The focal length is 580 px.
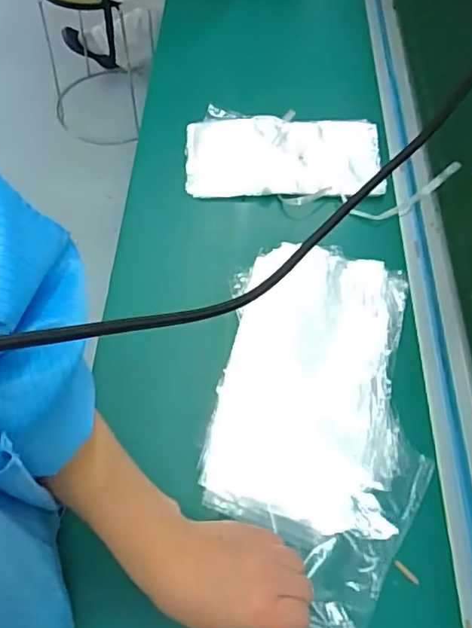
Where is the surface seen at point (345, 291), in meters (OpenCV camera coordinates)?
(0.105, -0.023, 0.565)

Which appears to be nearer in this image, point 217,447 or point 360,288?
point 217,447

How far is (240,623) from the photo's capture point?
380mm

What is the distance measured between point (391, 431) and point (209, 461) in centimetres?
15.8

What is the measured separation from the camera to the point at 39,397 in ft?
0.988

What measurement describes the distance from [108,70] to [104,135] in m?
0.266

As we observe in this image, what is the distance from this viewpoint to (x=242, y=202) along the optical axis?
63.8 centimetres

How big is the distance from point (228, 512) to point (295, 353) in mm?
146

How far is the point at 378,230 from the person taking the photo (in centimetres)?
63.8

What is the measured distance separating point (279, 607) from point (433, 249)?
408 millimetres

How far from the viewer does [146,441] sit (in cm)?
49.5

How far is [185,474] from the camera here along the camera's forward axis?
48.0cm

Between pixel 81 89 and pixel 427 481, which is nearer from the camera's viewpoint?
pixel 427 481

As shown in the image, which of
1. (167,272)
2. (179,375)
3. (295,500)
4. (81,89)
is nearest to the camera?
(295,500)

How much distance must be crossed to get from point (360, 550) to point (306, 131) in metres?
0.462

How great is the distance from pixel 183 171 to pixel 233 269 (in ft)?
0.496

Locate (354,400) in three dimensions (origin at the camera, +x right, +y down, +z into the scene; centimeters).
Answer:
(10.1, 7.3, 51.0)

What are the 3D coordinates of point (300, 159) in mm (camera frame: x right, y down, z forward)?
(75, -182, 672)

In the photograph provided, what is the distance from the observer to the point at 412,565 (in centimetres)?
45.9

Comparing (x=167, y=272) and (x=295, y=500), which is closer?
(x=295, y=500)

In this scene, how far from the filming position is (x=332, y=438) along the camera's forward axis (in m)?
0.496

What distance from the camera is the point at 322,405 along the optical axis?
1.659ft

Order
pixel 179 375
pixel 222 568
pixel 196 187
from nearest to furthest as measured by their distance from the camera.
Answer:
pixel 222 568, pixel 179 375, pixel 196 187
